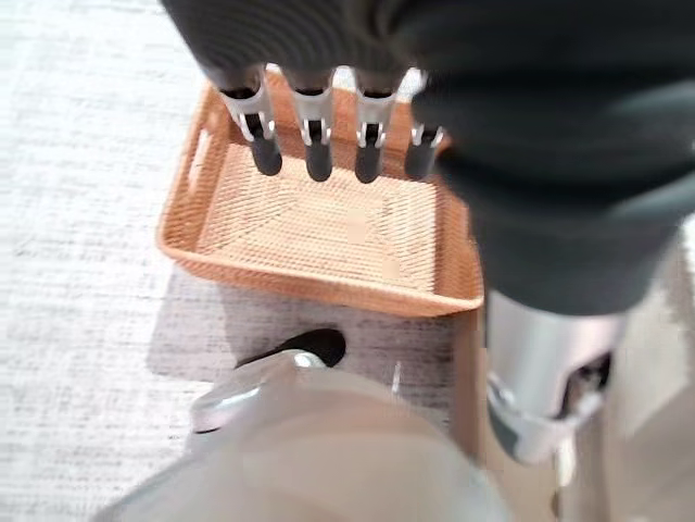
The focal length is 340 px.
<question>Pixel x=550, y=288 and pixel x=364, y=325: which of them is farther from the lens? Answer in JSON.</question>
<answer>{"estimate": "pixel x=364, y=325"}</answer>
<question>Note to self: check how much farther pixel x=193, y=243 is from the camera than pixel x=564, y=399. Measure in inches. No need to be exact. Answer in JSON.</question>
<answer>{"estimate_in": 15}</answer>
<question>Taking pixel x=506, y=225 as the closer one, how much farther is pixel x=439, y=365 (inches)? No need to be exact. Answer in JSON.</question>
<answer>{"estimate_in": 19}</answer>
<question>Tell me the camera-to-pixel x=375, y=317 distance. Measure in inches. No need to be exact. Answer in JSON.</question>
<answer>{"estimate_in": 22}</answer>
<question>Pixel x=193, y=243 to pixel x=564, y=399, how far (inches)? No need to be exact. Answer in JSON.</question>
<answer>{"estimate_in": 20}</answer>
